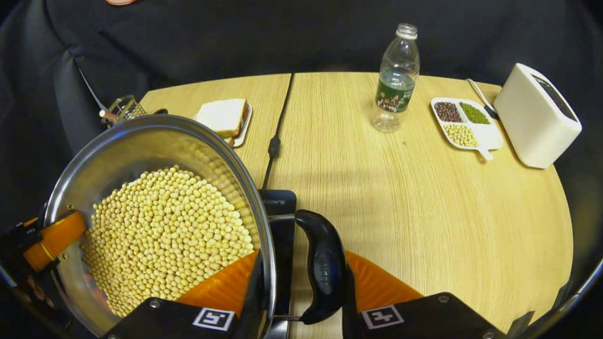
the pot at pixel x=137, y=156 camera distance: 19.6 cm
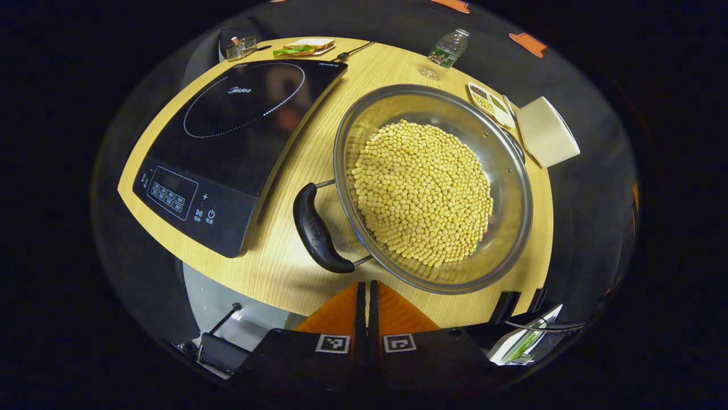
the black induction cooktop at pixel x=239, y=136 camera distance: 14.6 cm
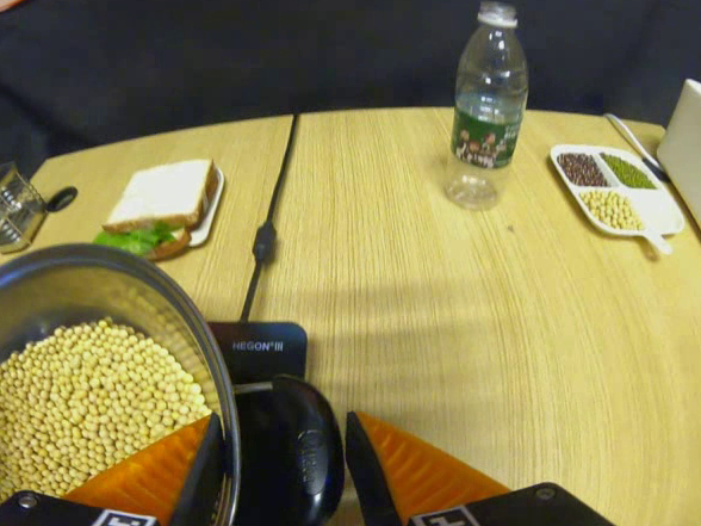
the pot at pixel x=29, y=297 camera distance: 18.1 cm
